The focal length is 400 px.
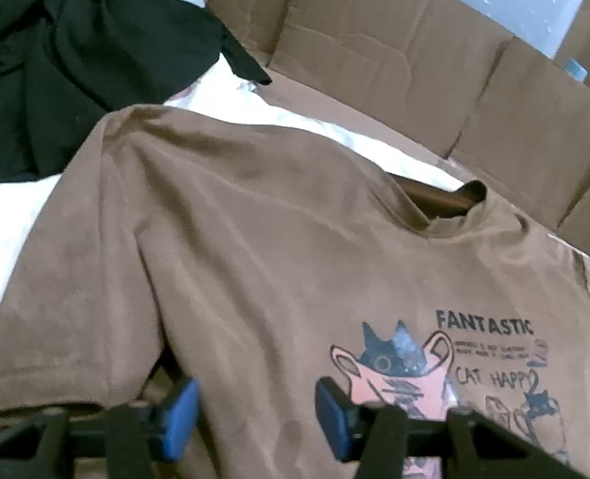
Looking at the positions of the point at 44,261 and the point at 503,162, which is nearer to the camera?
the point at 44,261

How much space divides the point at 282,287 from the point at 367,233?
0.305 feet

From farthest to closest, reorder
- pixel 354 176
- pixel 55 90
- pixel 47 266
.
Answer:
1. pixel 354 176
2. pixel 55 90
3. pixel 47 266

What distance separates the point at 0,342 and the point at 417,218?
0.989 ft

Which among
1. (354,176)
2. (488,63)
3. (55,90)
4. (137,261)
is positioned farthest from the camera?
(488,63)

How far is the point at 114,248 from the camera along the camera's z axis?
0.193 meters

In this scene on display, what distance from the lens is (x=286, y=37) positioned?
480mm

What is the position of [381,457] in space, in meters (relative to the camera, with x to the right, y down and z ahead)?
(0.018, 0.043, 0.069)

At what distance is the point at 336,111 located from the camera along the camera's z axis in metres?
0.488

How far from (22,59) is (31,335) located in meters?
0.247

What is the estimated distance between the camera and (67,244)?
7.01 inches

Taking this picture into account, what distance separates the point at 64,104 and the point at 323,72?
0.353 metres

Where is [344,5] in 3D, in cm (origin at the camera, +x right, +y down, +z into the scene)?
(6.8, -29.9, 43.8)

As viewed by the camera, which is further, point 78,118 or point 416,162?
point 416,162

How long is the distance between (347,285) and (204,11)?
0.290 m

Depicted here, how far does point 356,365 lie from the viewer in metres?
0.215

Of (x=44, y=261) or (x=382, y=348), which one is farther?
(x=382, y=348)

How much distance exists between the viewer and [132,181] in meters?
0.251

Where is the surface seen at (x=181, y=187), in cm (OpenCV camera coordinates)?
(-7.3, -3.5, 25.0)

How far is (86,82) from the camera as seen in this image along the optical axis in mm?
253

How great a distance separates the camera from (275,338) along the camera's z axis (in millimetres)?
206

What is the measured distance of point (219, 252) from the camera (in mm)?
227

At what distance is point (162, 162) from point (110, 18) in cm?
14.9
